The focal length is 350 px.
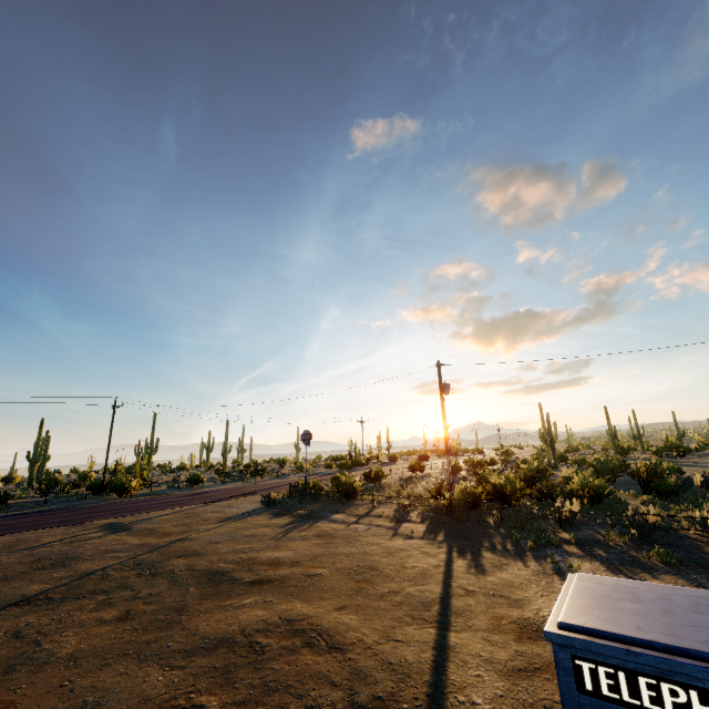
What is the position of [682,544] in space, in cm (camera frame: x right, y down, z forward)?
(1145, 662, 1236)

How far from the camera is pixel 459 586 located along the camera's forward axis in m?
9.23

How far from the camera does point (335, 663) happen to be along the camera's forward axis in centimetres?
616

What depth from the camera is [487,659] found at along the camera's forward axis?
6125 millimetres

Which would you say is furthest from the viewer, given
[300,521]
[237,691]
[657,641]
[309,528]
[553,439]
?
[553,439]

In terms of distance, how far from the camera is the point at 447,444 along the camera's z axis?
1994cm

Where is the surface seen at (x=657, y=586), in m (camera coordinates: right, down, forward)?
(1.88, 1.44, 2.21)

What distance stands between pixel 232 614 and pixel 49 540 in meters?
12.5

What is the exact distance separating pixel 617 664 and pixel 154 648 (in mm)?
8402

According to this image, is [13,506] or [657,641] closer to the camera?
[657,641]

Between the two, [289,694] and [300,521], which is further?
[300,521]

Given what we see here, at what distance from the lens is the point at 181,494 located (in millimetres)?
29766

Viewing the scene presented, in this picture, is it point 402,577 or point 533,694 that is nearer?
point 533,694

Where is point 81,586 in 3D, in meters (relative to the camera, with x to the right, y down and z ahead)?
(-7.77, 6.60, 10.09)

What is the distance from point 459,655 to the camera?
6277mm

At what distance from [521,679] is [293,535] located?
35.3ft

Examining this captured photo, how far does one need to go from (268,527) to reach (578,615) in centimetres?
1678

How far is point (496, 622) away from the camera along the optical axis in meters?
7.43

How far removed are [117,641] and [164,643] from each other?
1.03m

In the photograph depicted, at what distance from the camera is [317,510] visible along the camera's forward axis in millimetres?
20750

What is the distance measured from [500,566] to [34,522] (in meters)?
23.1

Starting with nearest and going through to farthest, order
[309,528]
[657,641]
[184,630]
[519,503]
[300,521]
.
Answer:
1. [657,641]
2. [184,630]
3. [309,528]
4. [300,521]
5. [519,503]

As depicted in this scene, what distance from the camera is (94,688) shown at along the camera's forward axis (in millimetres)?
5727
